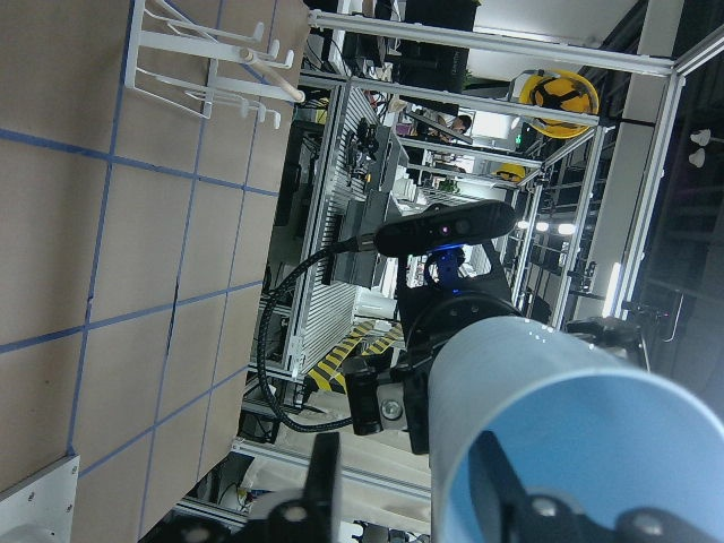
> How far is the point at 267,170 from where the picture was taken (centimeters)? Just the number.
128.9
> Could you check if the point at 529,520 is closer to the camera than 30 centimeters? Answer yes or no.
Yes
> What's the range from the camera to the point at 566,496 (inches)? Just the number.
7.0
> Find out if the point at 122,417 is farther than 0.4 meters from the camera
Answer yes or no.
Yes
